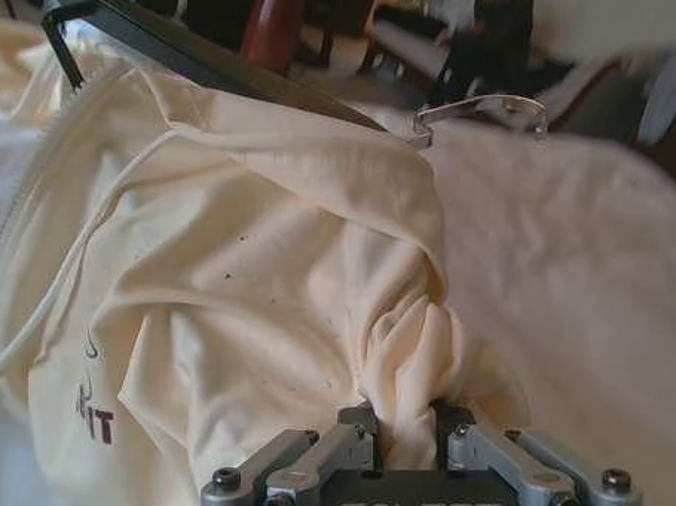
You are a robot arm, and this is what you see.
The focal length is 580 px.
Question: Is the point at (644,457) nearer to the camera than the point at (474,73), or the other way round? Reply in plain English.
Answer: Measured from the camera, the closer of the point at (474,73) and the point at (644,457) is the point at (644,457).

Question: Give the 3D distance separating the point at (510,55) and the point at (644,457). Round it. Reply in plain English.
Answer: The direct distance between the point at (510,55) and the point at (644,457) works out to 3.4 meters.

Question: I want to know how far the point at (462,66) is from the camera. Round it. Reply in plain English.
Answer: The distance between the lens and the point at (462,66) is 3.5 meters.

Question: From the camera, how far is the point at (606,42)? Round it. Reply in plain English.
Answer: The depth of the point at (606,42) is 3.7 meters.

